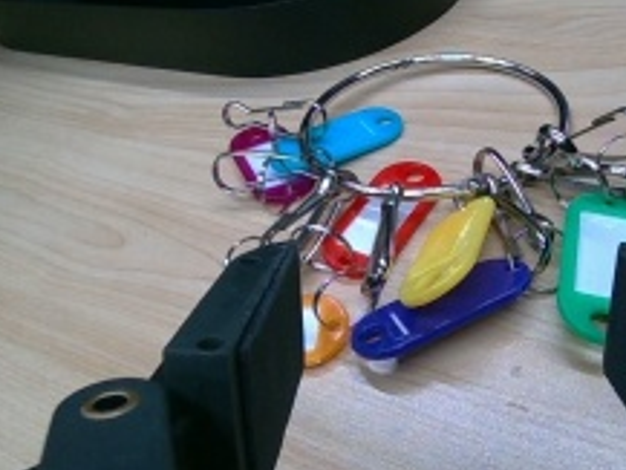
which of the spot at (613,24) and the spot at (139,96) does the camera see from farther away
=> The spot at (139,96).
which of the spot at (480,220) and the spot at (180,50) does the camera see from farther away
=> The spot at (180,50).
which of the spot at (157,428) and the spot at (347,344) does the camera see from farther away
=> The spot at (347,344).
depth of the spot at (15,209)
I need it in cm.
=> 24.6 cm.
